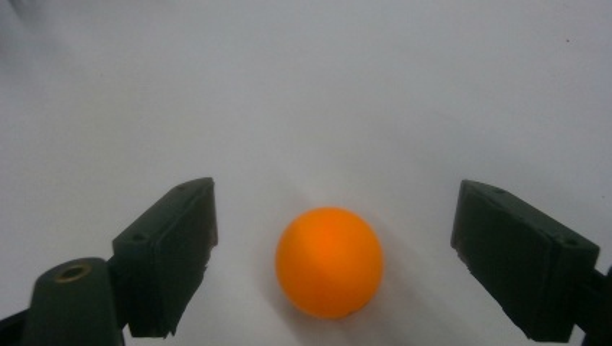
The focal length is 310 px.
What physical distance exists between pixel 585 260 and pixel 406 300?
0.263 ft

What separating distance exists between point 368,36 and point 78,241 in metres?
0.22

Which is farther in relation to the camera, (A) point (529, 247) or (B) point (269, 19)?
(B) point (269, 19)

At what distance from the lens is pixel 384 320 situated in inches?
5.06

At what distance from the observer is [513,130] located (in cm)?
17.4

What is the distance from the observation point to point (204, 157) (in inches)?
7.07

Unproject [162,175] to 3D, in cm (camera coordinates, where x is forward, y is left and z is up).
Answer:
(17.5, 8.0, -0.1)

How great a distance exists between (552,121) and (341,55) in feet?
0.43

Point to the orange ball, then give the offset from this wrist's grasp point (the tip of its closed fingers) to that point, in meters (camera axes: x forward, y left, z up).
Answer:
[329, 260], offset (-0.001, 0.000, -0.024)

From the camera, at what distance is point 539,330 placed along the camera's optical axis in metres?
0.07

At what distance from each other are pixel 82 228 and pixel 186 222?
4.77 inches

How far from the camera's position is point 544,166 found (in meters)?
0.16

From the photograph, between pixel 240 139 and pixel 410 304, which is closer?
pixel 410 304

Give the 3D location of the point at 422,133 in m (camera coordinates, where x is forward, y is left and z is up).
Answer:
(0.177, -0.066, 0.022)

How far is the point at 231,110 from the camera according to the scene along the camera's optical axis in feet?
0.65

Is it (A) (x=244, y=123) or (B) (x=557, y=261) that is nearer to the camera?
(B) (x=557, y=261)

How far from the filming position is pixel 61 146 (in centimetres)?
19.2

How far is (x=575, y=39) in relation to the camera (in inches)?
8.19
